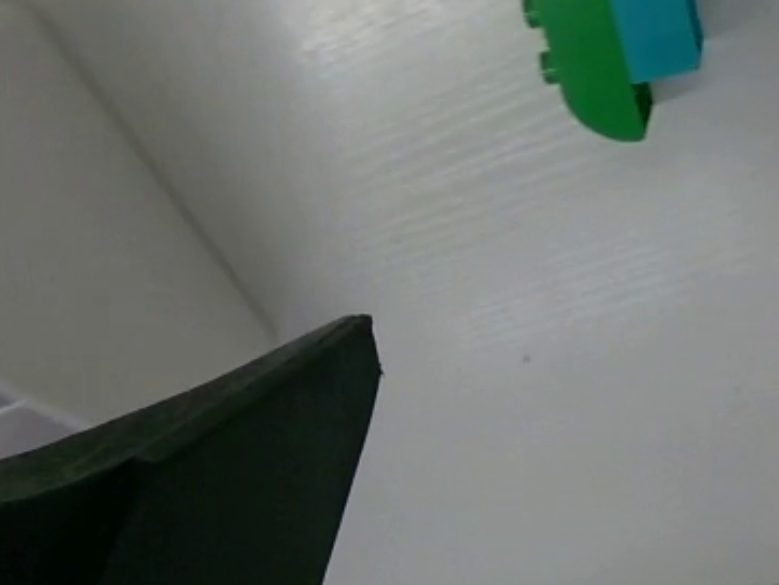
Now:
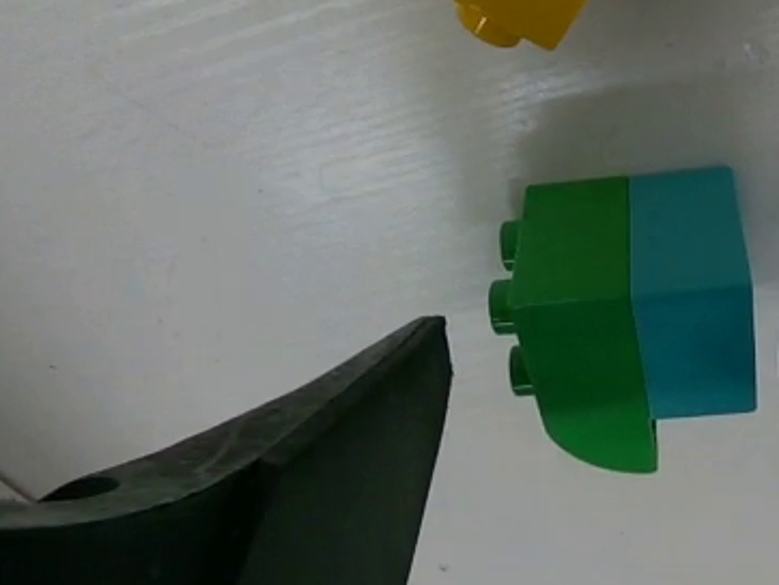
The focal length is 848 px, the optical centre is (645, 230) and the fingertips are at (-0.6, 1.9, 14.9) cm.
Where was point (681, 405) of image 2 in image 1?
[652, 65]
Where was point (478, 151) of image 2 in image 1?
out of view
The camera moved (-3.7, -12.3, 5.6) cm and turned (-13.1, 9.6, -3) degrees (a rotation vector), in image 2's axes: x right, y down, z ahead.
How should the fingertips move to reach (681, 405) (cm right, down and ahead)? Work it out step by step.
Match in image 1: (652, 65)
Lens distortion: small
Corrected for the turn = (652, 65) rotated by (13.1, -9.6, 3) degrees = (518, -157)
Shift in y = -157 - 405 = -562 px
Pixels from centre = -157 - 230 = -387 px
Depth = (focal length * move down - pixels from centre * move ahead) / shift = (848 * (-12.3) - (-387) * 5.6) / (-562) = (-10430.4 - (-2167.2)) / (-562) = -8263.2 / (-562) = 14.7 cm
Right of the camera = (x - centre x) * depth / focal length = (681 - 645) * 14.7 / 848 = 0.6 cm
Down from the camera = (y - centre y) * depth / focal length = (405 - 230) * 14.7 / 848 = 3.0 cm
From the fingertips = (right, down, depth) - fingertips = (0.6, 3.0, 14.7) - (-0.6, 1.9, 14.9) = (1.2, 1.1, -0.2) cm
Between the fingers? yes
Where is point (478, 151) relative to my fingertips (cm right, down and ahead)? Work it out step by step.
Match in image 1: out of view, so can't triangulate
Estimated depth: about 15.0 cm
Right of the camera = (x - centre x) * depth / focal length = (478 - 645) * 15.0 / 848 = -3.0 cm
Down from the camera = (y - centre y) * depth / focal length = (151 - 230) * 15.0 / 848 = -1.4 cm
From the fingertips = (right, down, depth) - fingertips = (-3.0, -1.4, 15.0) - (-0.6, 1.9, 14.9) = (-2.4, -3.3, 0.1) cm
Between the fingers? no
